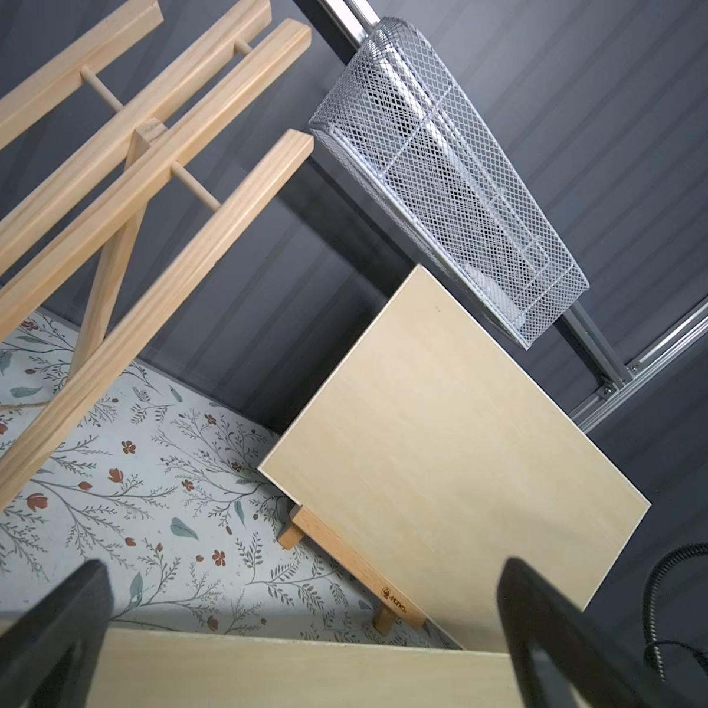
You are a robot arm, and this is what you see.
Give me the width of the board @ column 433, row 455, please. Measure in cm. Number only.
29.4
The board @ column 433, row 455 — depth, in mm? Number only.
480
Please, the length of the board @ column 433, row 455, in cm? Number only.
44.3
